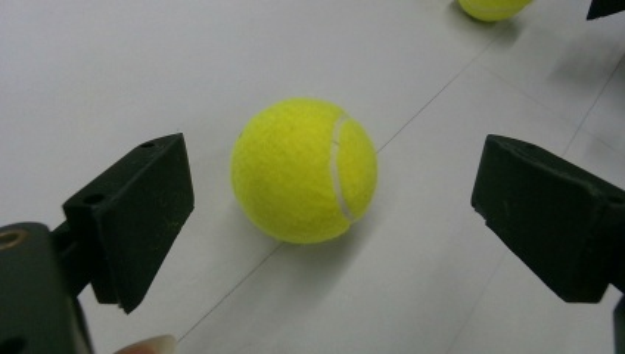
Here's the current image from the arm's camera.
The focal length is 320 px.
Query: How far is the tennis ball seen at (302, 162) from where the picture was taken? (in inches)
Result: The estimated depth of the tennis ball seen at (302, 162) from the camera is 4.6 inches.
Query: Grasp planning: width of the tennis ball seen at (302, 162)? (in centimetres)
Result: To fit around the tennis ball seen at (302, 162), the fingers should spread 6.0 centimetres.
